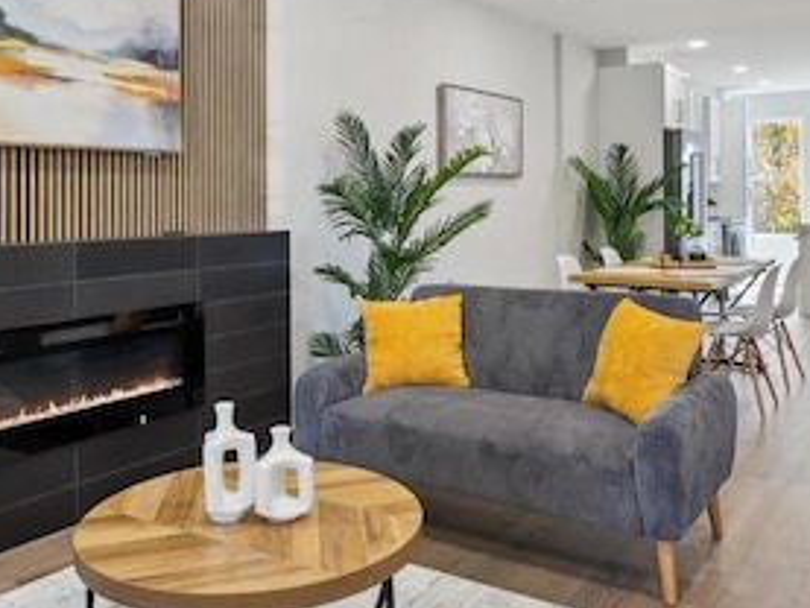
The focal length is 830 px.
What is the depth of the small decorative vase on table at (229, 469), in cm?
205.5
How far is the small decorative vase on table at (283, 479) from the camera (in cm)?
205.1
